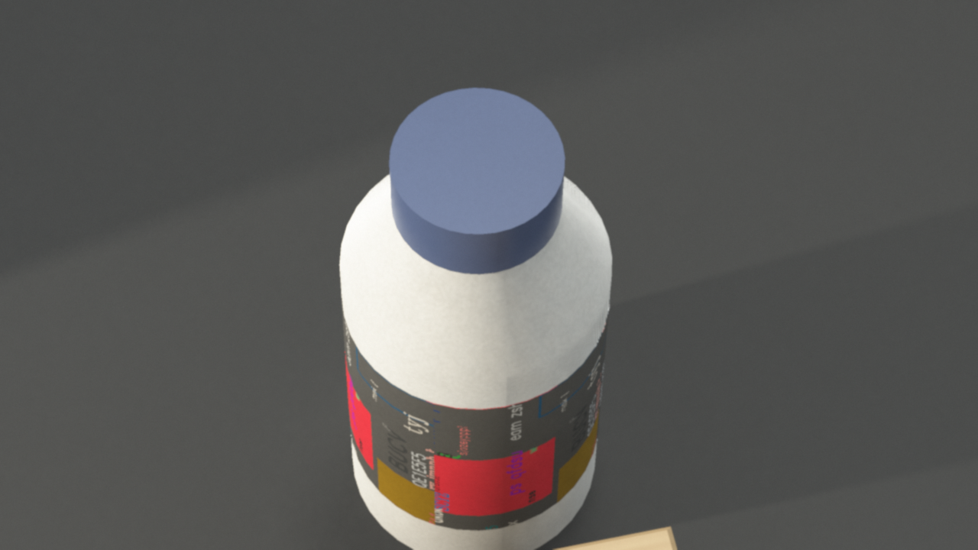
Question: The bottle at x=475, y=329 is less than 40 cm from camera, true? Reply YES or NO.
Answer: NO

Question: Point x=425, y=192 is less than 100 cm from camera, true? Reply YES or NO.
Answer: YES

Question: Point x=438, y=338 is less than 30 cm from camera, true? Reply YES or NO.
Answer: NO

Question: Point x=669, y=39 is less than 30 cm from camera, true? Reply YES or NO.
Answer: NO

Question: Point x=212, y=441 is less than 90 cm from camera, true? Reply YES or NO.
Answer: YES

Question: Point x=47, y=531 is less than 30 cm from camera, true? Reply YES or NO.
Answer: NO

